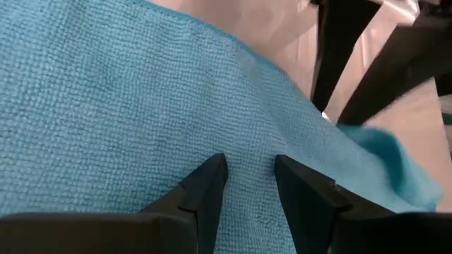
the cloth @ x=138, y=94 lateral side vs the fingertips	left
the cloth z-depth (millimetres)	101
